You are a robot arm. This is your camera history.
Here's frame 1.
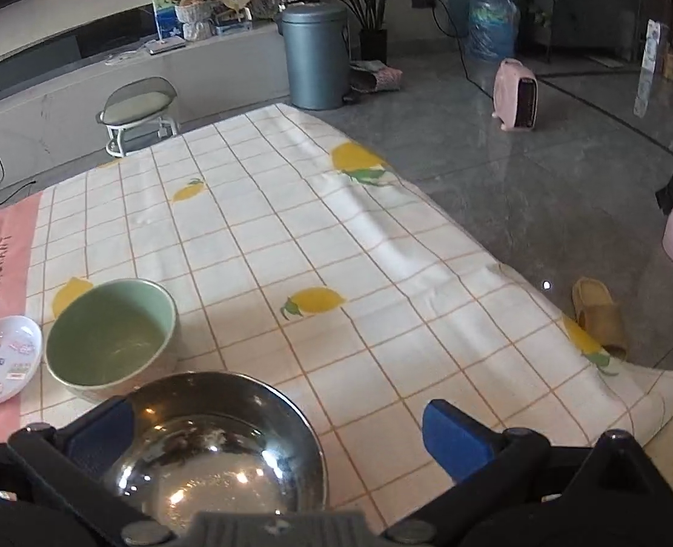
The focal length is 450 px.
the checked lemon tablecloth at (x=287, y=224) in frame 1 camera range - 44.7 cm
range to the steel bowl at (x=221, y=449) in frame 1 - 21.9 cm
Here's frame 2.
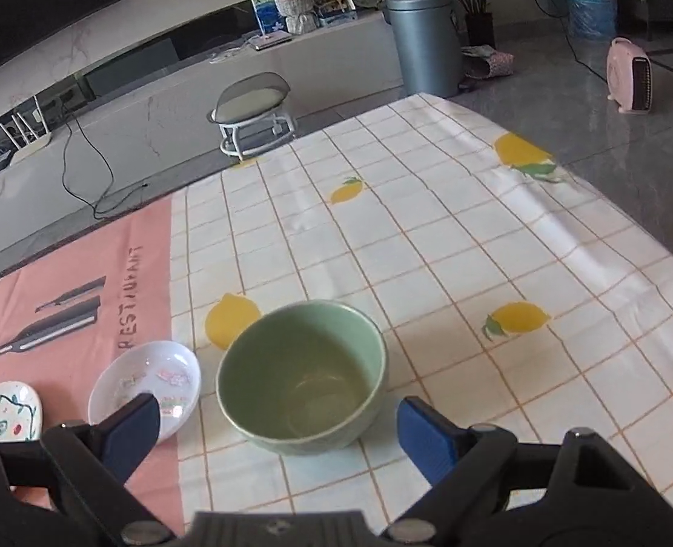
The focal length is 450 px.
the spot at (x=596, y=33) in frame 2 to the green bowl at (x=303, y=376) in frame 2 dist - 249.3 cm
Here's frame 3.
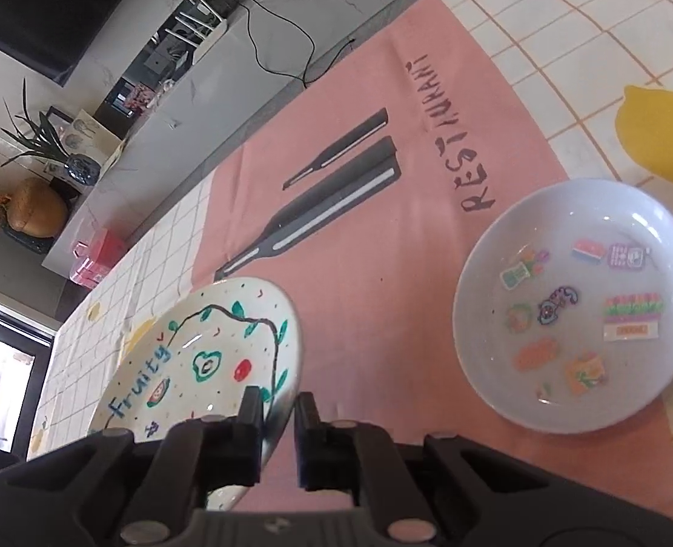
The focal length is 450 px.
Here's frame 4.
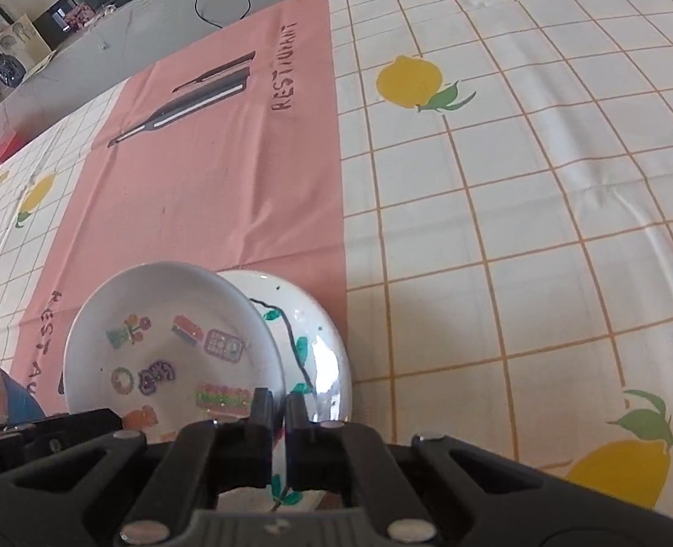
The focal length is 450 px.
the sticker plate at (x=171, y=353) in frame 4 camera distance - 16.6 cm
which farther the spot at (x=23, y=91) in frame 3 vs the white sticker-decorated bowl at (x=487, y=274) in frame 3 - the spot at (x=23, y=91) in frame 3
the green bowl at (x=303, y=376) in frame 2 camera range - 29.5 cm
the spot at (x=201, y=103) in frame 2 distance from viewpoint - 156.9 cm
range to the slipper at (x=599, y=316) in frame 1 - 82.8 cm
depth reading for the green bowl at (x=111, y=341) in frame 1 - 31.2 cm
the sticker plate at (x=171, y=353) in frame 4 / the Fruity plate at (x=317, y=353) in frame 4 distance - 6.1 cm
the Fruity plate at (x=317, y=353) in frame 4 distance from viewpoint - 19.2 cm
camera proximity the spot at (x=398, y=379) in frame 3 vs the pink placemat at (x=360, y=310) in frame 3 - the spot at (x=398, y=379) in frame 3
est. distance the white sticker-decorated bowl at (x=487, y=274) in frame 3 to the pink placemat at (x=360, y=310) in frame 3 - 7.7 cm
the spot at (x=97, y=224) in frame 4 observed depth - 36.3 cm
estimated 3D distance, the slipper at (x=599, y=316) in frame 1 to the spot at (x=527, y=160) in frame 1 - 73.7 cm
